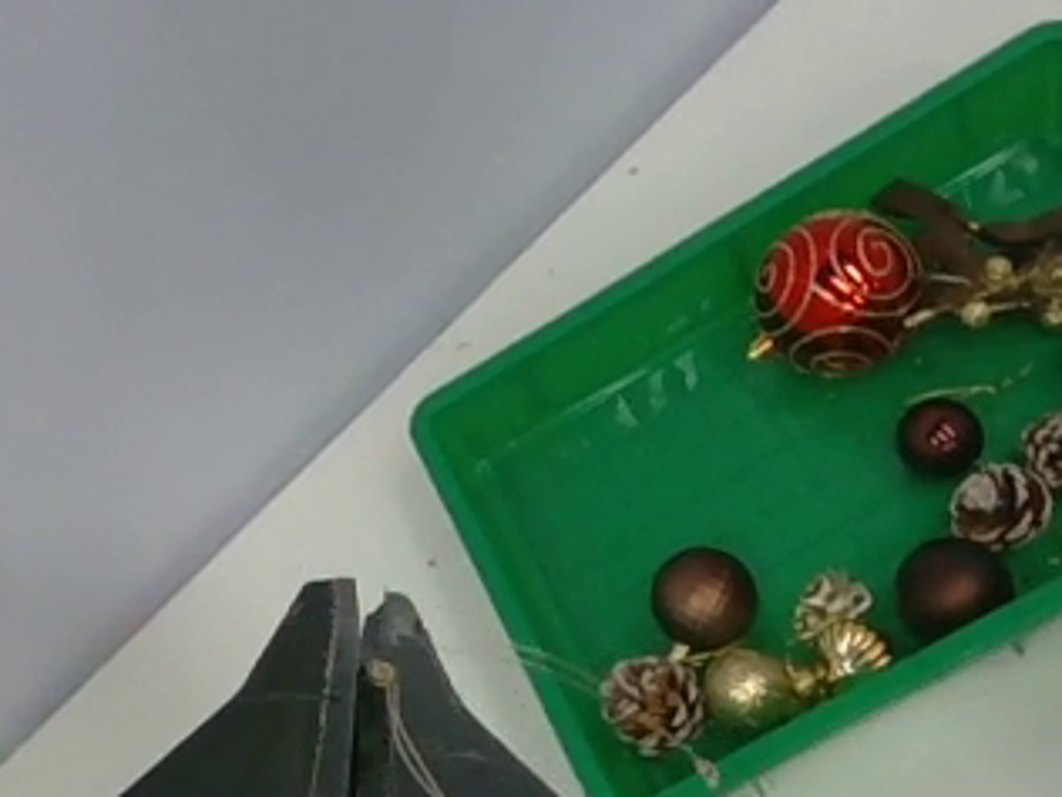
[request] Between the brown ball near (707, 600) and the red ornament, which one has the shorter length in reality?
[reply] the brown ball
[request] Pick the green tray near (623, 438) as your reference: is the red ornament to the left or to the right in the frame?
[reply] right
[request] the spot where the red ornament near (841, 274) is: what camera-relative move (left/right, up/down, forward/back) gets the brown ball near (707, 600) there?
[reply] 65 mm right, 148 mm up, 10 mm forward
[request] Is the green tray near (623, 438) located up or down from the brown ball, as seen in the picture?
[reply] up
